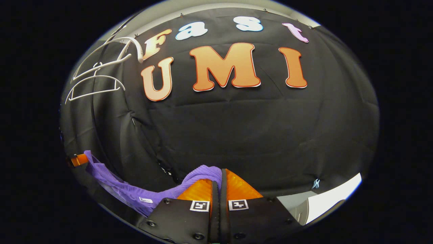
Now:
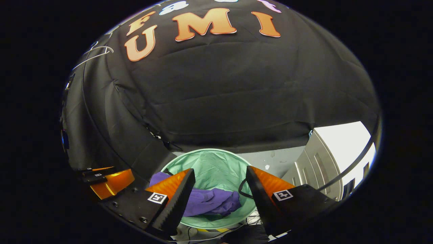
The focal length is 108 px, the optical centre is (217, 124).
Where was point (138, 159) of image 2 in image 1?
[145, 187]
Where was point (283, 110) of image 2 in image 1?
[293, 168]
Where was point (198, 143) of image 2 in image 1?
hidden
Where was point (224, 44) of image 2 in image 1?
[245, 102]
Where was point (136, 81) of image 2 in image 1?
[153, 121]
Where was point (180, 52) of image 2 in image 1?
[197, 105]
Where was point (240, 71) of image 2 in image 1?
[257, 134]
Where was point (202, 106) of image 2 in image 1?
[214, 161]
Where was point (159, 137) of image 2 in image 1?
[169, 173]
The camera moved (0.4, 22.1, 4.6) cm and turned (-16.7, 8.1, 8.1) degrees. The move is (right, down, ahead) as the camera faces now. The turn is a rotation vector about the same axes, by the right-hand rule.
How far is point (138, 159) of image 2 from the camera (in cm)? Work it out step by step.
Same point in image 1: (145, 187)
Lens distortion: too large to triangulate
Depth by eye ≈ 78.2 cm
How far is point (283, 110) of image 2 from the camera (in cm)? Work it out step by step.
Same point in image 1: (293, 168)
Lens distortion: too large to triangulate
Depth by eye ≈ 74.1 cm
